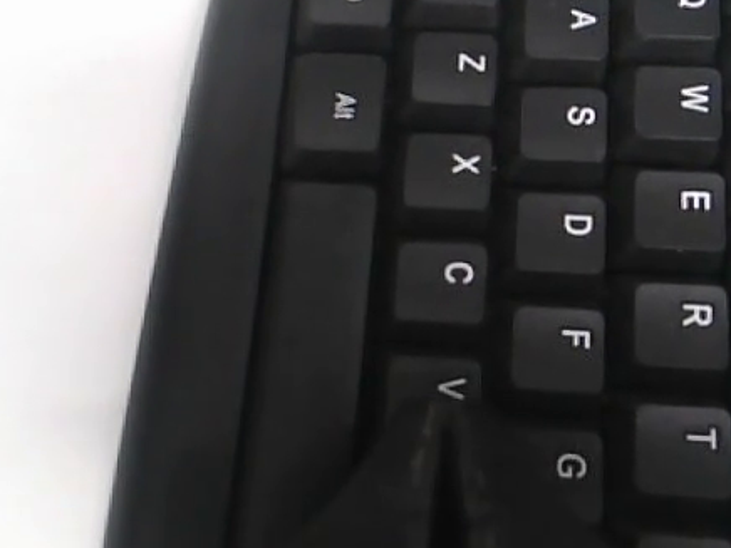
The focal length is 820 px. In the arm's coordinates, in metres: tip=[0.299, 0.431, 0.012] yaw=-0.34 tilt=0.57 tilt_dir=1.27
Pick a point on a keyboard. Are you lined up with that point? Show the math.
Keyboard: at (572, 121)
Where the gripper would land: (445, 502)
Error right in the picture ≈ 0.020 m
Error up in the picture ≈ 0.062 m
Picture right, in the arm's axes = (cos(yaw), sin(yaw)) = (cos(-0.34), sin(-0.34)) = (0.943, -0.333)
Picture up, in the arm's axes = (-sin(yaw), cos(yaw)) = (0.333, 0.943)
Move = error right · picture right + error up · picture up = 0.020 · (0.943, -0.333) + 0.062 · (0.333, 0.943) = (0.040, 0.052) m
Target = tip + move = (0.299, 0.431) + (0.040, 0.052) = (0.339, 0.483) m
Distance to move = √(0.040² + 0.052²) = 0.066 m
Lined up (within 0.02 m)? 0.066 ≥ 0.02, so no
